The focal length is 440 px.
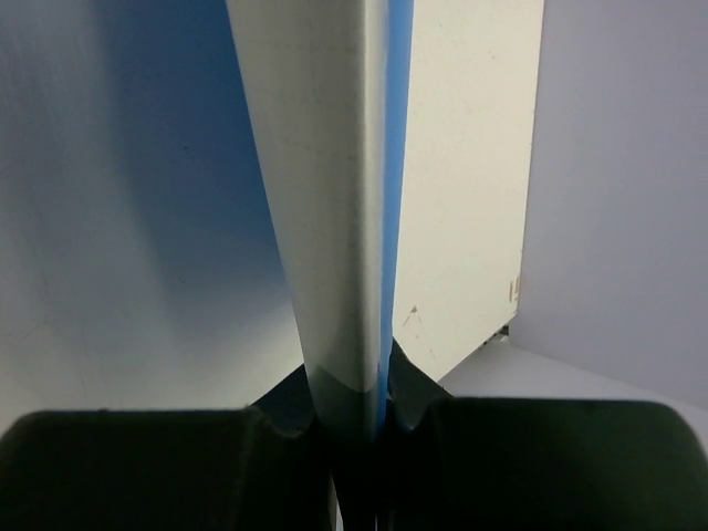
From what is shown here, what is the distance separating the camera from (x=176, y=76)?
20.3cm

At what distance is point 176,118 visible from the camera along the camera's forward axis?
207mm

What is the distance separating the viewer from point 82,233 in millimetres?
187

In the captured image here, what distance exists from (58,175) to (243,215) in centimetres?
9.1

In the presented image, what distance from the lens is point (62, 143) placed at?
0.17 metres

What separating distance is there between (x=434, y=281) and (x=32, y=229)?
0.32 meters

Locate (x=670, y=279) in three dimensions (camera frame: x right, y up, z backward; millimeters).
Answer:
(348, -12, -481)

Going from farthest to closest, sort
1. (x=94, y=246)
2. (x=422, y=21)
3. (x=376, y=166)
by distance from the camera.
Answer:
(x=422, y=21) > (x=94, y=246) > (x=376, y=166)

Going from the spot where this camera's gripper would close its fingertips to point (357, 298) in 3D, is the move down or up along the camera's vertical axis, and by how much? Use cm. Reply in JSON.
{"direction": "up", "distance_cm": 1.9}

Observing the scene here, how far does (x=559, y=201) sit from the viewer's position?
0.54m

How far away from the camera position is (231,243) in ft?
0.80

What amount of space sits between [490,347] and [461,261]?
217mm

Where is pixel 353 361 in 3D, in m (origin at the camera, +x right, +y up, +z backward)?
(-0.001, -0.014, -0.068)

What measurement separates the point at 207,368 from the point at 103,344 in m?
0.06

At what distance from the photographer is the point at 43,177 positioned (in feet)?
0.56

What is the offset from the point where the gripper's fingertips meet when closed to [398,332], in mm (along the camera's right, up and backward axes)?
(38, -34, -246)

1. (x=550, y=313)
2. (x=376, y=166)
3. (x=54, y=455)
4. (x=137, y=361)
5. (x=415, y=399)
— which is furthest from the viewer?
(x=550, y=313)

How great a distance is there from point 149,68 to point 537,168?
472 mm

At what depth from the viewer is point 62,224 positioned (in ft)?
0.59

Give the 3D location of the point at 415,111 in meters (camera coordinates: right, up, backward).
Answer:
(0.045, 0.126, -0.346)

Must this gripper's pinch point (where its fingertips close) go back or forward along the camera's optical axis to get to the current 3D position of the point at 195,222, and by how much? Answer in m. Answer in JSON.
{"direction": "forward", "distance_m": 0.077}

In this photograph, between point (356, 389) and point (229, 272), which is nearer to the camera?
point (356, 389)

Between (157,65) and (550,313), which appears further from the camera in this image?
(550,313)

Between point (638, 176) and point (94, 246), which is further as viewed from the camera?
point (638, 176)

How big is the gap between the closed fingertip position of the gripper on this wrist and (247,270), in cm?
12.7

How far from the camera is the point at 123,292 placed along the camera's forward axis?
20.5 centimetres

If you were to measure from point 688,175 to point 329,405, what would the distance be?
52.0 centimetres
